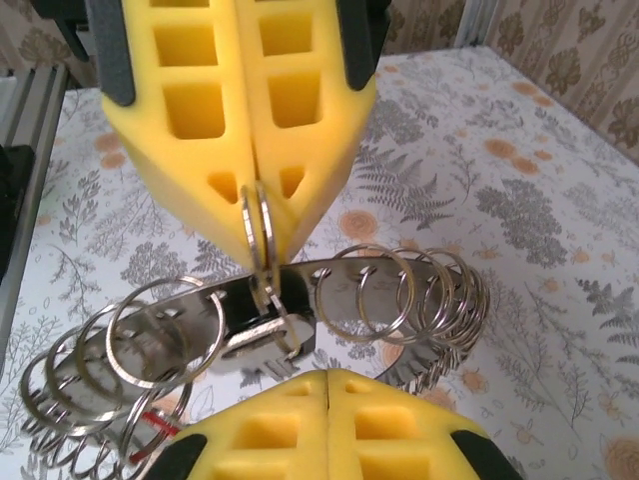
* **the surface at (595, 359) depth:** 32.2cm
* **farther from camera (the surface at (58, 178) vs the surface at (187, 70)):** The surface at (58, 178)
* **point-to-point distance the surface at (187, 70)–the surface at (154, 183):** 2.3cm
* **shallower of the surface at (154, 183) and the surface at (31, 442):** The surface at (154, 183)
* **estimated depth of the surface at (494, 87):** 61.1cm
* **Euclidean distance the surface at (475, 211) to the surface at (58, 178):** 47.3cm
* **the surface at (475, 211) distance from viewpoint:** 43.0cm
